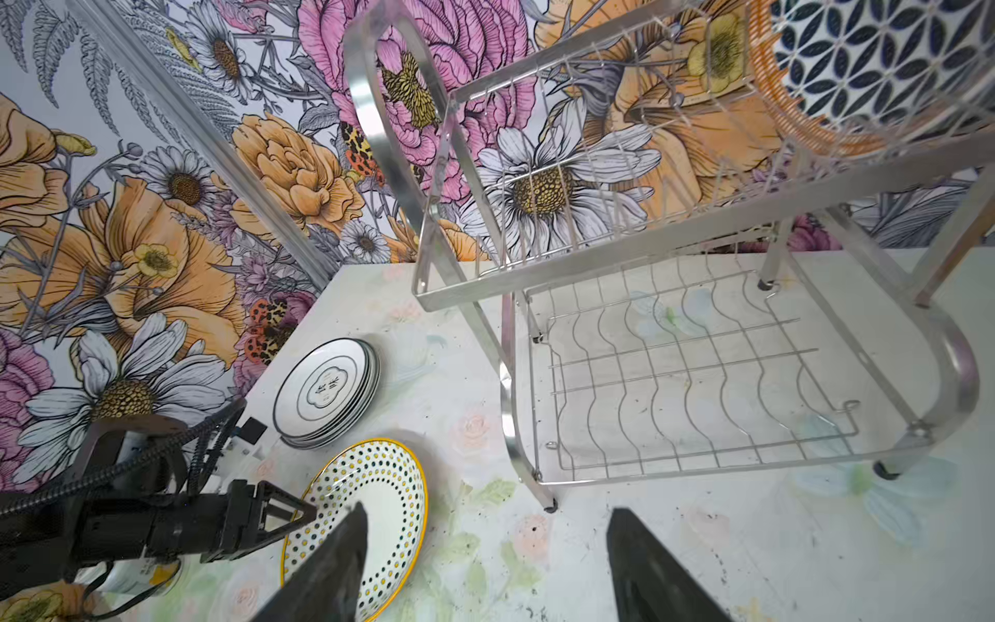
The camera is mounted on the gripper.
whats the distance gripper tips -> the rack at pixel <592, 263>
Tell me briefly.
10.1 cm, roughly.
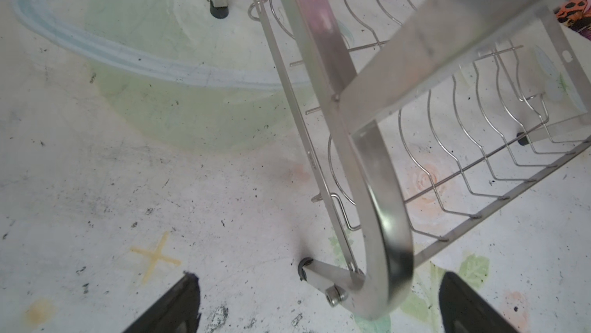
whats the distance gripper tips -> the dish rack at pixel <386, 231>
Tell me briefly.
3.1 cm, roughly.
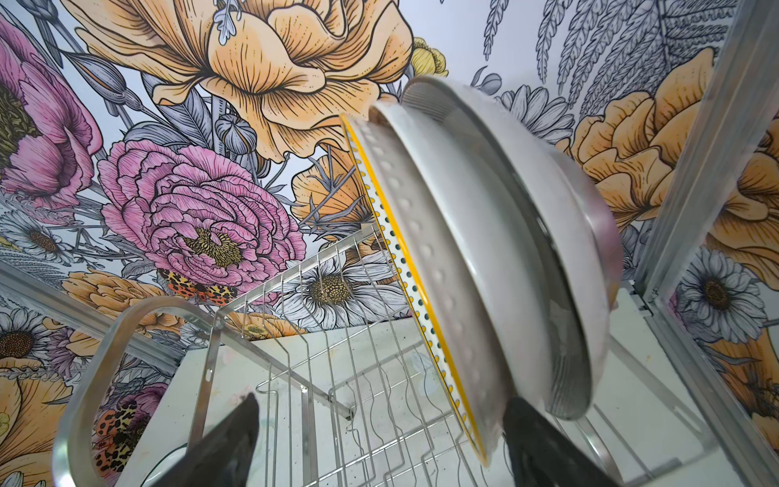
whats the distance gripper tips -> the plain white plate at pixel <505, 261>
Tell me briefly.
6.5 cm, roughly.
